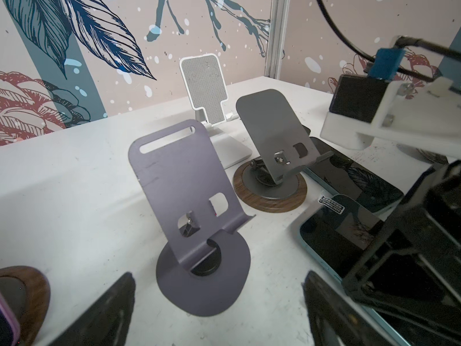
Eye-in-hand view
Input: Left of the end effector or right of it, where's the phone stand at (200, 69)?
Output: left
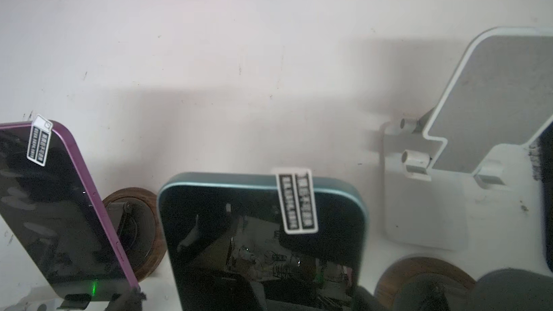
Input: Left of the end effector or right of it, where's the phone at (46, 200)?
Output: left
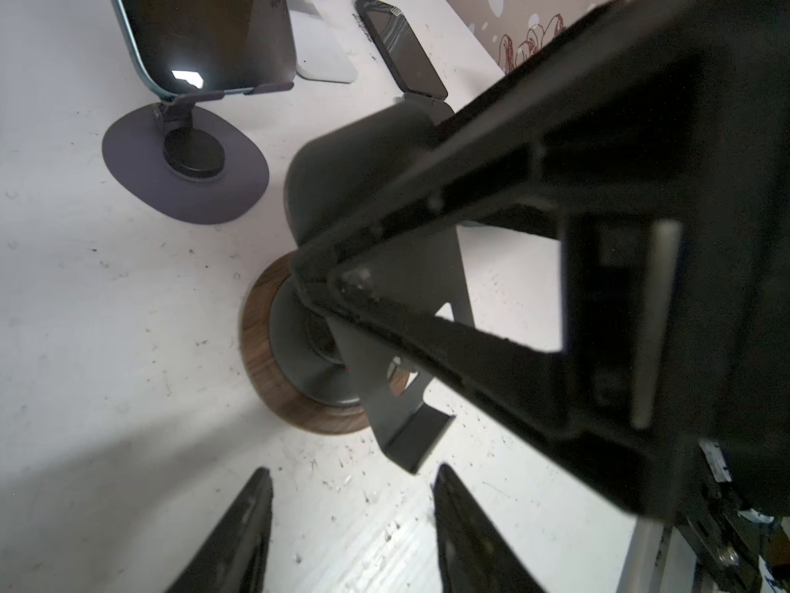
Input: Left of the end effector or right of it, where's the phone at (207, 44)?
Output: left
